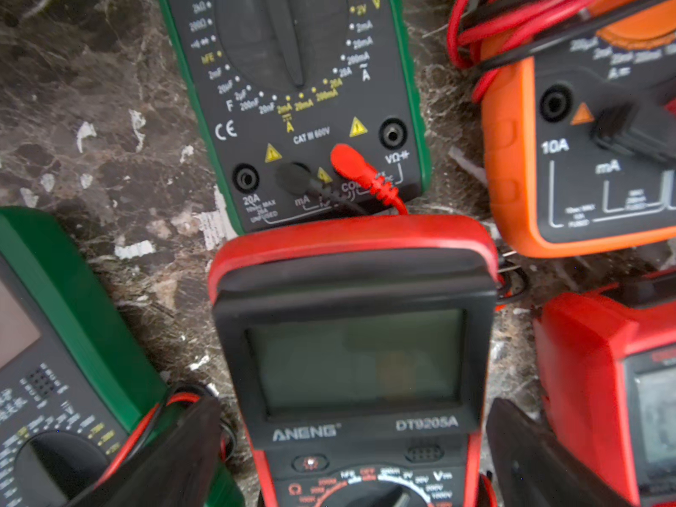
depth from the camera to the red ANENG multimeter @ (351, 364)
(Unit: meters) 0.085 m
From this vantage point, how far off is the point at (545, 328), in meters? 0.114 m
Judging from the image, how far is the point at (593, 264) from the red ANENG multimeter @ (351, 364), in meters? 0.127 m
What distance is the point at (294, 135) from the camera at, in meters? 0.101 m
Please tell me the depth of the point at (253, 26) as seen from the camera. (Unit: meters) 0.095 m
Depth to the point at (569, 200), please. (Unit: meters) 0.087 m
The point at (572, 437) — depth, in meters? 0.113 m
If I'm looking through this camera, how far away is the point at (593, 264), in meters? 0.128 m
